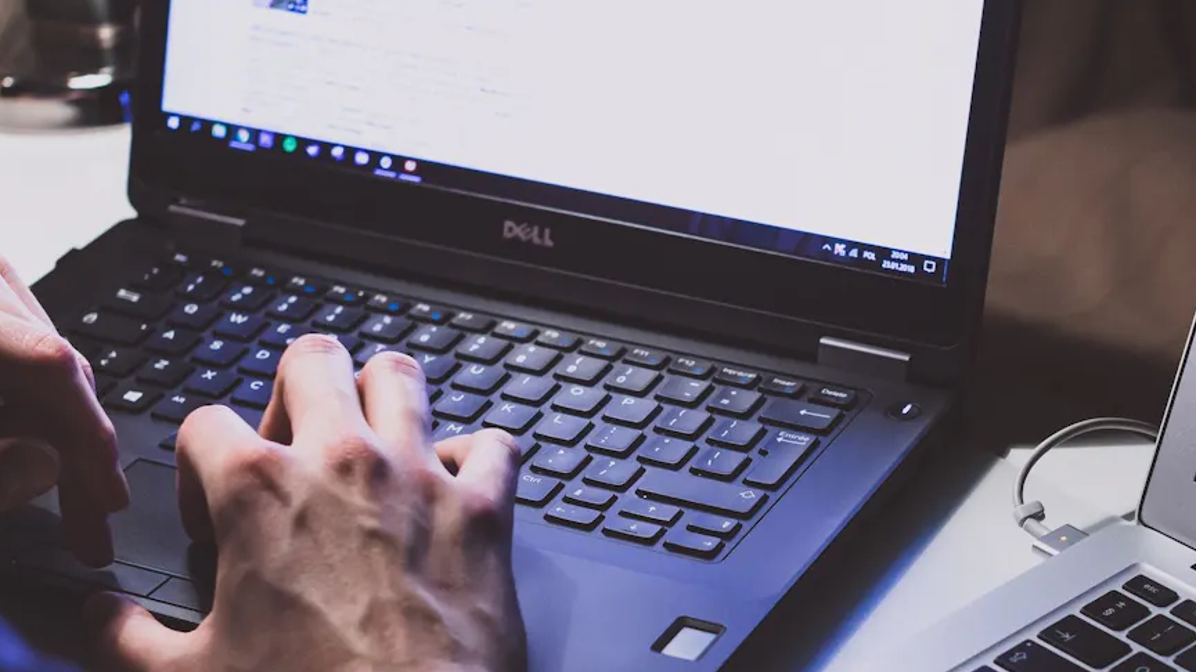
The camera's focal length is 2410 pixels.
1. Please, the length of the black laptop keyboard seen at (489, 374)?
[A] 0.26 m [B] 0.18 m
[A]
2. The keyboard key seen at (701, 494), length end to end?
[A] 0.01 m [B] 0.04 m [C] 0.02 m [D] 0.07 m
[B]
3. What's the camera depth reading for the keyboard key seen at (701, 494)?
[A] 7.91 m [B] 0.78 m [C] 3.66 m [D] 1.69 m
[B]
4. Find the distance between the black laptop keyboard seen at (489, 374) and the camera.
[A] 0.49 m [B] 0.85 m [C] 0.16 m [D] 0.28 m
[B]
